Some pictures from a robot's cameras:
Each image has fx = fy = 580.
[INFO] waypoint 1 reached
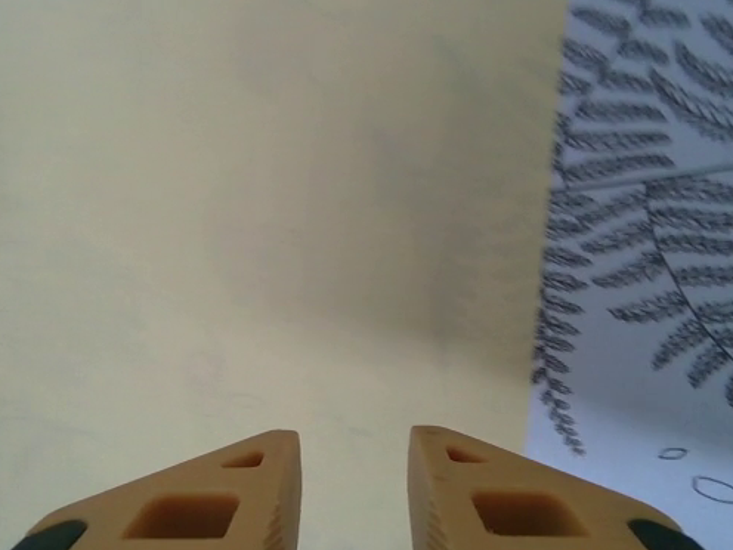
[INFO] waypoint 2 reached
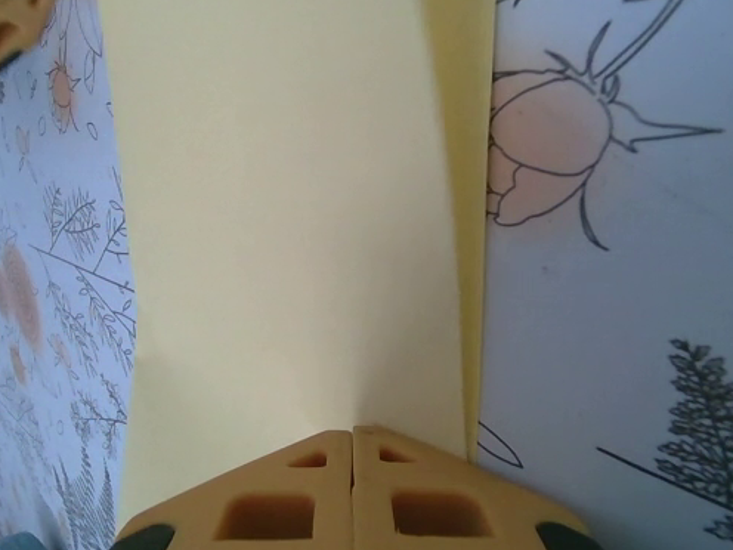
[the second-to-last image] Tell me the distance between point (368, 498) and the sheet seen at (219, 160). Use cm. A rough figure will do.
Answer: They're about 8 cm apart.
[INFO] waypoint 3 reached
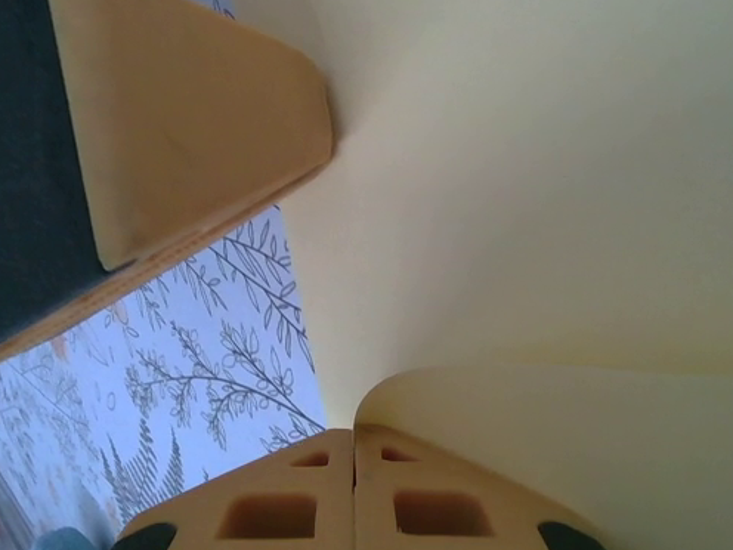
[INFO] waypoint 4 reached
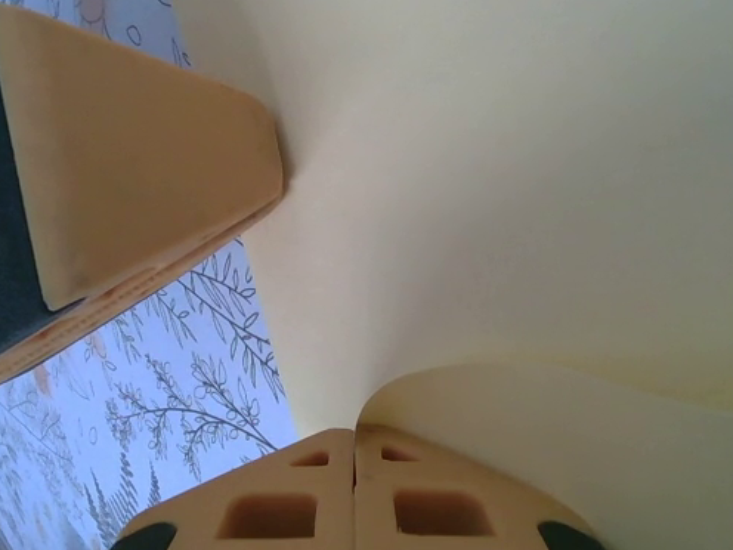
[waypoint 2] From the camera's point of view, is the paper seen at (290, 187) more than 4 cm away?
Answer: Yes
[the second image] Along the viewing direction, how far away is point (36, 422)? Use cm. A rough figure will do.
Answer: Somewhere near 28 cm.
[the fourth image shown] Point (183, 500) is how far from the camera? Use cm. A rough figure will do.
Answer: I'd say 7 cm.
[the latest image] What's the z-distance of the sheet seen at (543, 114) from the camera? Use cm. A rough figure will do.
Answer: 6 cm.
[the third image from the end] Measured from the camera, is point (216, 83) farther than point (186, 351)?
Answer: No
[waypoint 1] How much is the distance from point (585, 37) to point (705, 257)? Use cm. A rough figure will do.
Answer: About 4 cm apart.
